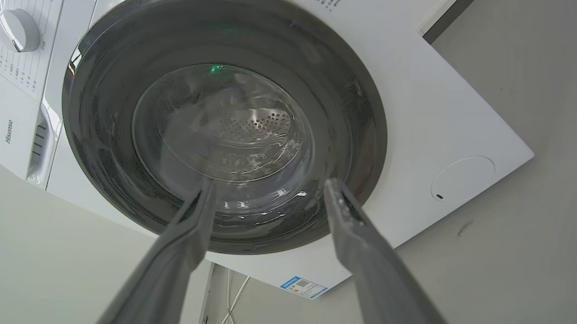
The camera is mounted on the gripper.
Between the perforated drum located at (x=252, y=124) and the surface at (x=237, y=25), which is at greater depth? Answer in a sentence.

The perforated drum located at (x=252, y=124) is deeper.

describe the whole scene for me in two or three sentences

a white front-loading washer fills most of the view, tilted at an angle, with its round dark-rimmed glass door shut and a control knob up in the top left. two dark, blurry gripper fingers come in from the bottom, and there's a small blue and white sticker near the washer's lower edge. plain pale grey surfaces fill the right side and the bottom left.

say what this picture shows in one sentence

a tilted close-up of a white front-loading washing machine with a big round dark door, with two gripper fingers reaching in from the bottom.

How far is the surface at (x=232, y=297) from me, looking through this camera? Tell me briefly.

Roughly 1.265 m from the viewpoint.

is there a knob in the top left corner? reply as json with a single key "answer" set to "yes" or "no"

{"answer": "yes"}

